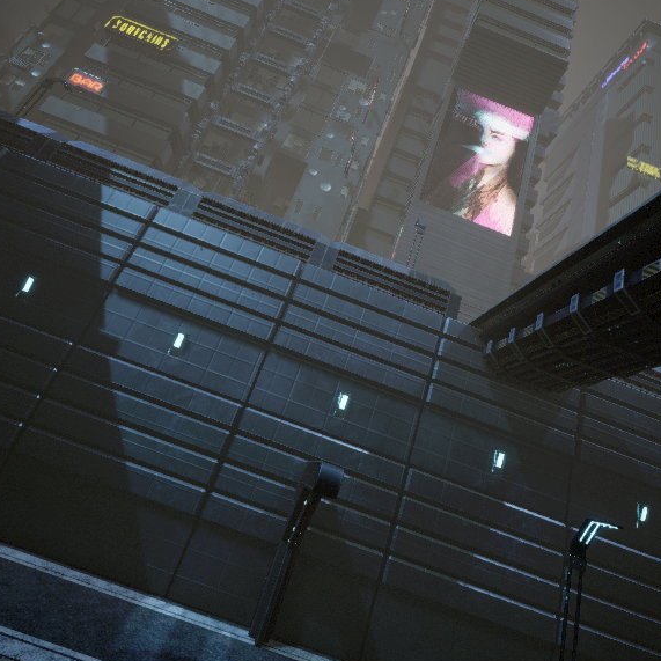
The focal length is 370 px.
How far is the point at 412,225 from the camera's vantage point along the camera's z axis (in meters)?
29.9

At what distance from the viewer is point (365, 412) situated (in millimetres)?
13167

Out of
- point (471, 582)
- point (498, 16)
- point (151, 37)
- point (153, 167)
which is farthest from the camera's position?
point (498, 16)

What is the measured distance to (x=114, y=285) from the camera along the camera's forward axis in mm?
13326

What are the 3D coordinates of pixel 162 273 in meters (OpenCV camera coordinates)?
(-6.12, -2.05, 13.42)

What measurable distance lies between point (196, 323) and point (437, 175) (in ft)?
155

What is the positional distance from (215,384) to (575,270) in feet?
38.1

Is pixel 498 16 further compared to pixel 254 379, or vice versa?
pixel 498 16

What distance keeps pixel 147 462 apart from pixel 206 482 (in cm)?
193

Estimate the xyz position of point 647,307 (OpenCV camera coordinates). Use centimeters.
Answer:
(718, -51, 860)

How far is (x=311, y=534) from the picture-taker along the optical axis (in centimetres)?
1137

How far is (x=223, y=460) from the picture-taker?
11861 millimetres

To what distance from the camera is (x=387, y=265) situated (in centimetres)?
1584

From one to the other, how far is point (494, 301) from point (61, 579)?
95.0ft

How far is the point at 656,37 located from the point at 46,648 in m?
92.4

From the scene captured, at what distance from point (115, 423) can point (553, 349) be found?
1369cm

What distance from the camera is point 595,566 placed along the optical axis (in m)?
12.6

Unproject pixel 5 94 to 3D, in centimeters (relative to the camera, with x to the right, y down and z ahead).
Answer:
(-2430, -1758, 2773)

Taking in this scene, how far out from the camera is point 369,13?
42.5 meters

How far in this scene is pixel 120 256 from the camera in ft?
43.9

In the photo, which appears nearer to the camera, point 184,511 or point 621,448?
point 184,511

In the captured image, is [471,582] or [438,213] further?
[438,213]

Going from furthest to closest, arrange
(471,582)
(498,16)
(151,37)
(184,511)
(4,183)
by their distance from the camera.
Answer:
(498,16)
(151,37)
(4,183)
(471,582)
(184,511)
